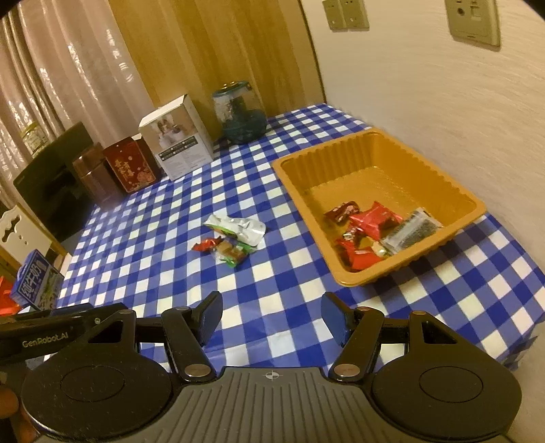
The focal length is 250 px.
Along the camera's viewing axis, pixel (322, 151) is 41.0 cm out.
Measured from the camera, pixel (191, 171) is 64.2 cm away.
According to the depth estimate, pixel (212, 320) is 10.9 cm from the camera.
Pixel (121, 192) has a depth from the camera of 66.1 cm.
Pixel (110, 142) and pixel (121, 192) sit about 101.8 cm from each other.
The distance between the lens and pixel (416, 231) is 28.4 cm.
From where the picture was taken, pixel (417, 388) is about 4.6 cm away.
